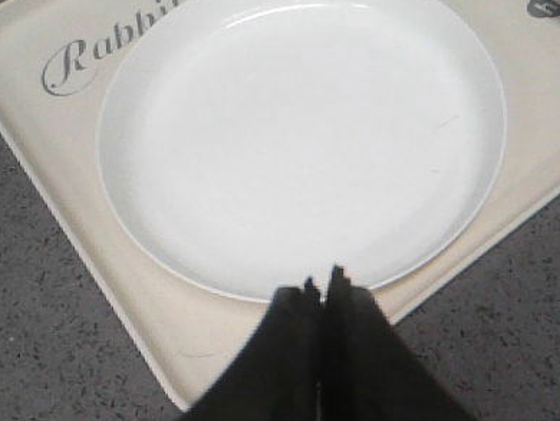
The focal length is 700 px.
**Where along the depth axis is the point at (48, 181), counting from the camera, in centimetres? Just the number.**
33.4

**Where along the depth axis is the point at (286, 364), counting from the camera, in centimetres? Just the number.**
9.1

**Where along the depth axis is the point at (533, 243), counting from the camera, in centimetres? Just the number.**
28.9

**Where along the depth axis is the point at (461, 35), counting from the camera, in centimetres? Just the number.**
33.7

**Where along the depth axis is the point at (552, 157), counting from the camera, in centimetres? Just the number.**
30.7

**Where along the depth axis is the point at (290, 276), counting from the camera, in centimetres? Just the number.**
29.8

